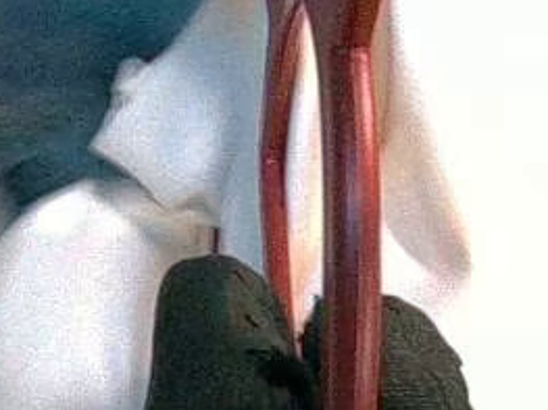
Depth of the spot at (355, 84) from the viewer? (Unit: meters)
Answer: about 0.067 m
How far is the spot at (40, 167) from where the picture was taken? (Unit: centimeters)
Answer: about 27.5 cm
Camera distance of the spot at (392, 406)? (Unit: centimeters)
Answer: about 6.6 cm
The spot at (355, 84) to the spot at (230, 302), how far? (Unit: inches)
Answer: about 1.0 in
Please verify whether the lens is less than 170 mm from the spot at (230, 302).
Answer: yes
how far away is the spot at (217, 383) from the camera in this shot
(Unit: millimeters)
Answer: about 66 mm
